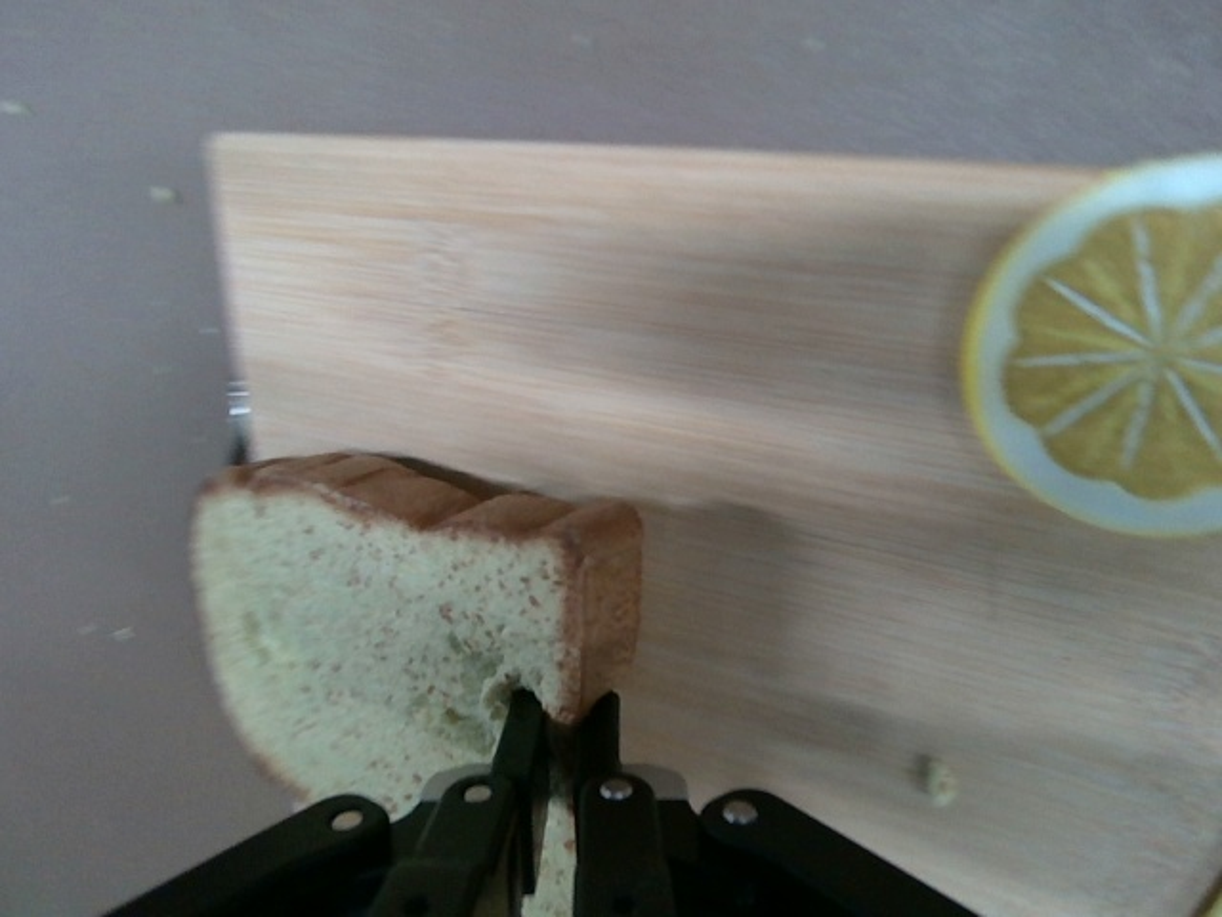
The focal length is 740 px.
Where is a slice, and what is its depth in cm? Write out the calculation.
Pixel: (1093, 344)
Endpoints: (1092, 190), (1092, 520)
Size in pixels = 520 - 190 = 330 px
Actual size: about 5.4 cm
Depth = focal length * actual size / size in pixels = 740 * 5.4 / 330 = 12.1 cm
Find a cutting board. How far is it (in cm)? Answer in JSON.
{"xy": [711, 339], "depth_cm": 14.7}
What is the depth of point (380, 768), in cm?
18.2
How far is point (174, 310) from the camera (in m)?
0.225
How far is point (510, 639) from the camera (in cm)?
14.6
